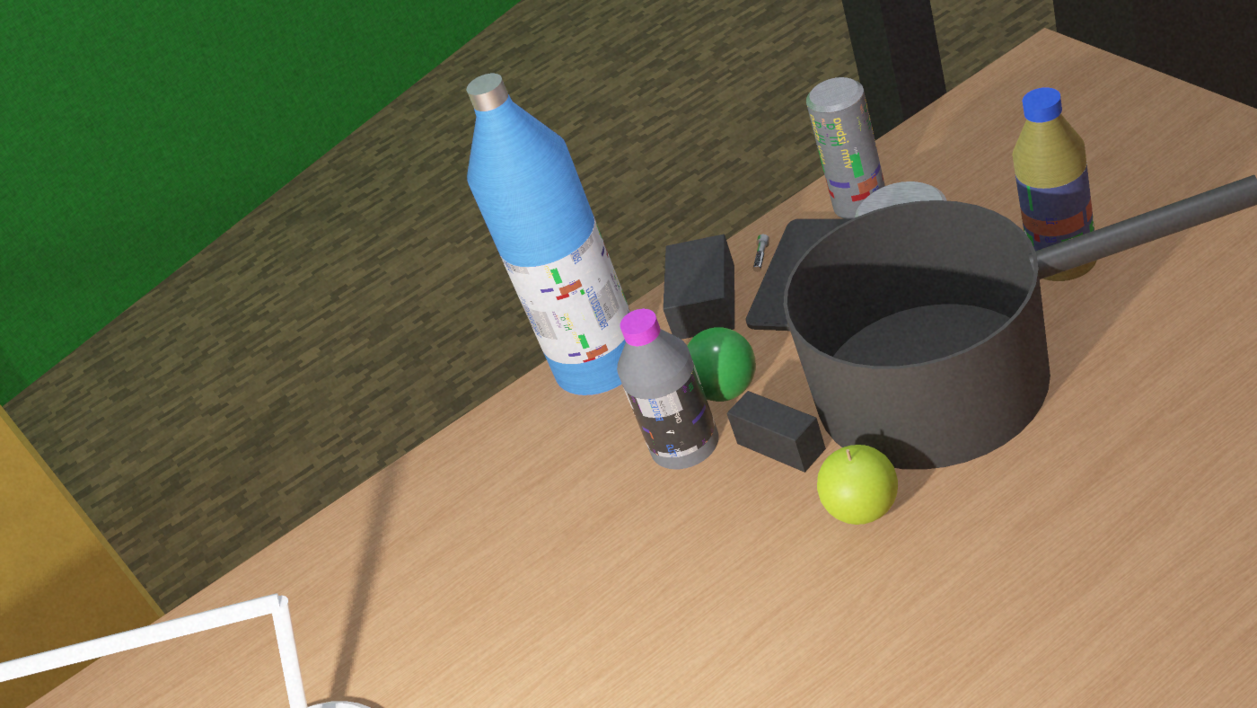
I'd like the distance from the camera to the spot at pixel (x=224, y=541).
About 2.81 m from the camera.
what is distance of the spot at pixel (x=1206, y=183) to the camera
It's about 1.35 m away.
Please tell me the depth of the ball located at (x=723, y=363) as seen from the camera.
That's 1.28 m.
What's the camera depth reading for the pot located at (x=941, y=308)?
About 1.32 m.
From the camera, how far is the box located at (x=777, y=430)?
About 1.22 m.
Looking at this photo, what's the depth of the bottle located at (x=547, y=239)?
The camera is 1.26 m from the bottle located at (x=547, y=239).
By what amount is the spot at pixel (x=139, y=372) deeper than the spot at pixel (x=589, y=339)?
Around 1.96 m deeper.
